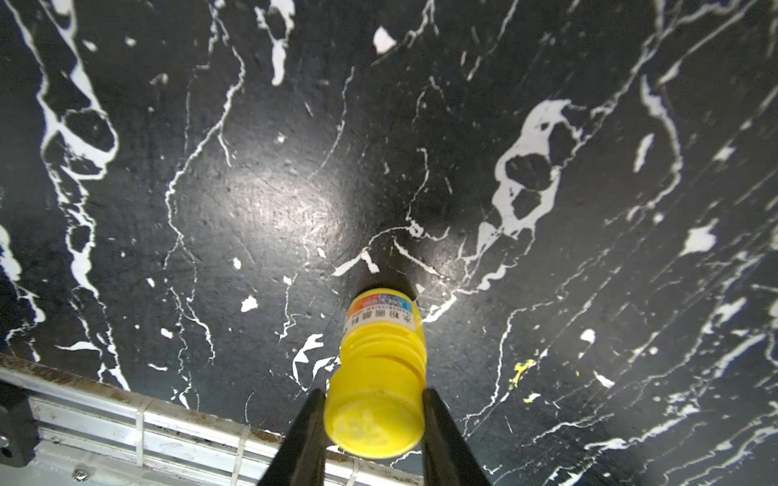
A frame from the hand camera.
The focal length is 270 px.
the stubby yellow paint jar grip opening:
2.9 centimeters
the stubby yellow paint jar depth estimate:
7.7 centimeters
